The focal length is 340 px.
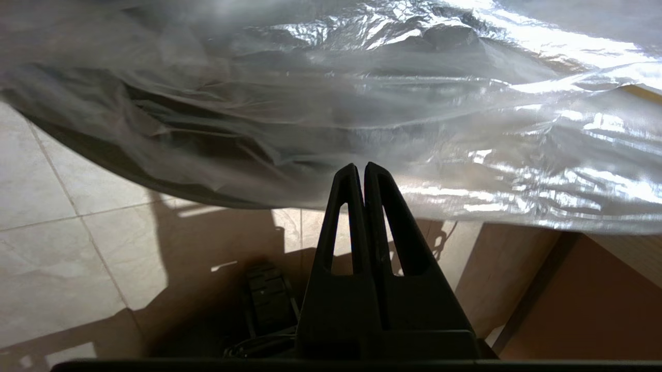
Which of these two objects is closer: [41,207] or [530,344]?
[41,207]

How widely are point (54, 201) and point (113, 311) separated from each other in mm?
232

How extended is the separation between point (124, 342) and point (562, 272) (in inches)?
48.24

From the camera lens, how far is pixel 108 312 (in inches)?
21.98

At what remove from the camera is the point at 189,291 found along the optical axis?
597mm

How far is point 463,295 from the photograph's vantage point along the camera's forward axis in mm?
1048

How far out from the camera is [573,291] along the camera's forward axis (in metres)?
1.034

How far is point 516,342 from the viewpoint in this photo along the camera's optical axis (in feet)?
4.105

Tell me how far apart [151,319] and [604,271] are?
3.844 ft

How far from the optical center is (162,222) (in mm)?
502

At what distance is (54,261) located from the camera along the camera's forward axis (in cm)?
47.2

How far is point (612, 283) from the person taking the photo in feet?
3.038

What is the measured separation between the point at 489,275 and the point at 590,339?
35.4 cm

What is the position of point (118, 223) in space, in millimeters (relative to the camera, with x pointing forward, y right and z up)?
(476, -293, -49)

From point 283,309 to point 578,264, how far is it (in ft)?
3.229

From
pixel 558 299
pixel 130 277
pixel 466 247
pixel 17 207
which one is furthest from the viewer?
pixel 558 299

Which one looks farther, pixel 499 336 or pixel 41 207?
pixel 499 336

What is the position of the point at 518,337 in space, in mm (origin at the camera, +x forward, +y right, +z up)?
(1240, 733, -560)

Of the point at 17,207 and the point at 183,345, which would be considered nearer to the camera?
the point at 17,207

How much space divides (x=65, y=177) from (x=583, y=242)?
4.126 ft

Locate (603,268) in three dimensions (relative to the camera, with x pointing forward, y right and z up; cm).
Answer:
(94.5, 80.7, -23.0)

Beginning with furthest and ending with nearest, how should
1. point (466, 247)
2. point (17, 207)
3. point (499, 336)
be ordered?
point (499, 336) → point (466, 247) → point (17, 207)

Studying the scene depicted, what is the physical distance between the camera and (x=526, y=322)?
120.3cm
